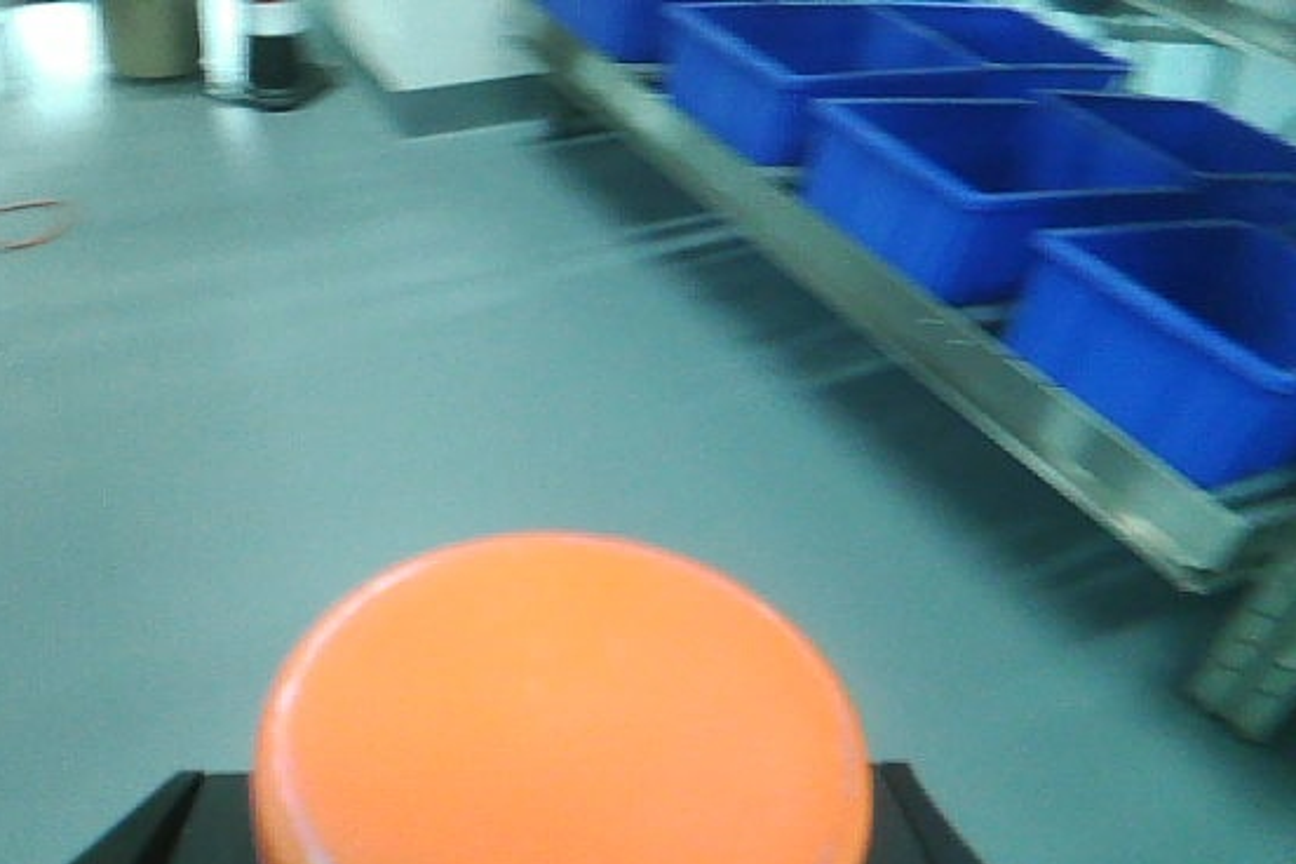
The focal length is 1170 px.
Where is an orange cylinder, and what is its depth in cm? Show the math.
Position in the image: (564, 773)
Endpoints: (254, 829), (869, 829)
Size in pixels = 869 - 254 = 615 px
True size ≈ 4.8 cm
Depth = focal length · true size / size in pixels = 1170 · 4.8 / 615 = 9.1 cm
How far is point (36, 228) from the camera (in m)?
2.421
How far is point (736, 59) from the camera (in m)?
1.975
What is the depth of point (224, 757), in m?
1.385
